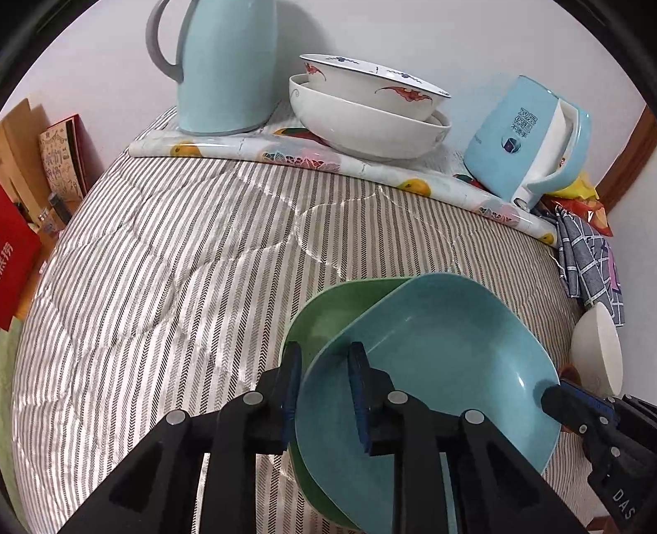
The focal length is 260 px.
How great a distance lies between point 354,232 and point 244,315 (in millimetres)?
114

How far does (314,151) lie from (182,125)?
181 mm

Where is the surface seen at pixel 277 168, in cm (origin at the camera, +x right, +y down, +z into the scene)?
(-5.2, -10.1, 24.5)

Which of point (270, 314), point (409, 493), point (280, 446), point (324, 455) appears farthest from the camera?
point (270, 314)

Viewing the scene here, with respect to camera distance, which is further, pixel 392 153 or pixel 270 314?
pixel 392 153

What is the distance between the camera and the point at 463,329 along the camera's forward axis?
14.3 cm

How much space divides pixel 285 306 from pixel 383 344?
72 millimetres

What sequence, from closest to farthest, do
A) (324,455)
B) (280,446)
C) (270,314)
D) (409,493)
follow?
(409,493) < (280,446) < (324,455) < (270,314)

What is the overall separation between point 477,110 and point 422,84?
146 millimetres

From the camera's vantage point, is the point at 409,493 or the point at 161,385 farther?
the point at 161,385

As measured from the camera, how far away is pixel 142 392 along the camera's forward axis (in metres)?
0.114

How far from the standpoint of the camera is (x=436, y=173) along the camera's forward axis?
0.911 feet

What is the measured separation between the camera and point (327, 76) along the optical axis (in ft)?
0.652

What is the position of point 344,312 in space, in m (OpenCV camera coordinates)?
(0.008, 0.024, 0.133)

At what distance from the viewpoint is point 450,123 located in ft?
0.790

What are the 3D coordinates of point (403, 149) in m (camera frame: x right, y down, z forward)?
(0.076, -0.120, 0.233)

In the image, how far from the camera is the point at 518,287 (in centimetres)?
23.0

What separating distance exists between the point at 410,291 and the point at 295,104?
0.724 ft

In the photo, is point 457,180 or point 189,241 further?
point 457,180

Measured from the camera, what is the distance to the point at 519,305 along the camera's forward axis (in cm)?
21.7

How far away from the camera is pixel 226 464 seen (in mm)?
45

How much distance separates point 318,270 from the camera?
0.619 feet

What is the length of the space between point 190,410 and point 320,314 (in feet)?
0.326
